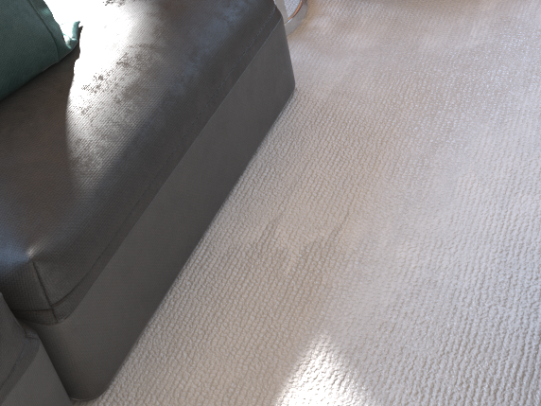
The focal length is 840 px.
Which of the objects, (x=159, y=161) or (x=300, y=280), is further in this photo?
(x=300, y=280)

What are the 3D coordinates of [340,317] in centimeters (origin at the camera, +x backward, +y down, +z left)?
(-156, 21, -13)

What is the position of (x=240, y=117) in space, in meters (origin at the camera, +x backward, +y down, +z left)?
(-1.84, -0.19, 0.07)

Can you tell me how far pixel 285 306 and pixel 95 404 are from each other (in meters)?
0.39

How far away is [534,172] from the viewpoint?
71.4 inches

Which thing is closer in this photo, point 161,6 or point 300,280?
point 300,280

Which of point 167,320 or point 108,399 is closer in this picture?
point 108,399

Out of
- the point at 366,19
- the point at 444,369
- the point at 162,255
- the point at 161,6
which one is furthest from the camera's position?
the point at 366,19

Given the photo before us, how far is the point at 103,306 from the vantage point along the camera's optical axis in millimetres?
1428

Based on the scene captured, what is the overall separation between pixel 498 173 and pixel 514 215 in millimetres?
134

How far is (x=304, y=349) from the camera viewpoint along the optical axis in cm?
151

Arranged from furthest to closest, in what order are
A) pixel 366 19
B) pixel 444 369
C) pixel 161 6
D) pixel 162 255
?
1. pixel 366 19
2. pixel 161 6
3. pixel 162 255
4. pixel 444 369

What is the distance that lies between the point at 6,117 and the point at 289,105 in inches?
32.1

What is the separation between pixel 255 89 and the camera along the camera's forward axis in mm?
1896

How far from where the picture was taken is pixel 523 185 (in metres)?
1.78

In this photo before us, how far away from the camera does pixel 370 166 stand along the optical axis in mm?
1883

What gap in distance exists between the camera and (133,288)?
1514 mm

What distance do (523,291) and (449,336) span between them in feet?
0.57

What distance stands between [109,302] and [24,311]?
0.17 meters

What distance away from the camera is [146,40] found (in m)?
1.66

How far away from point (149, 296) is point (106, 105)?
1.20 feet

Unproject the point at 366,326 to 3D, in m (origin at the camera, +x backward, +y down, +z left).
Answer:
(-1.54, 0.22, -0.17)

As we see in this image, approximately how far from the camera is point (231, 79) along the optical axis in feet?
5.83
